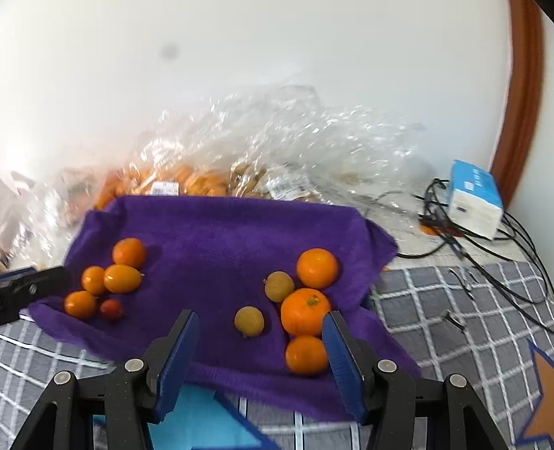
[request] In this picture, how far from the camera is the point at (88, 215) (inches)? Tell me briefly.
[reply] Estimated at 10.8 in.
[request] Less than 10 in between the lens and the point at (399, 61)?
[reply] no
[request] The point at (173, 57) — depth (inches)? Tell me briefly.
[reply] Depth: 12.7 in.
[request] I'm trying to figure out if the point at (96, 119) or the point at (257, 264) is closer to the camera. Which? Tell me briefly.
[reply] Looks like the point at (257, 264).
[request] What is the distance between the camera and the point at (303, 169) (inches)? Tell me briefly.
[reply] Maybe 13.2 in.
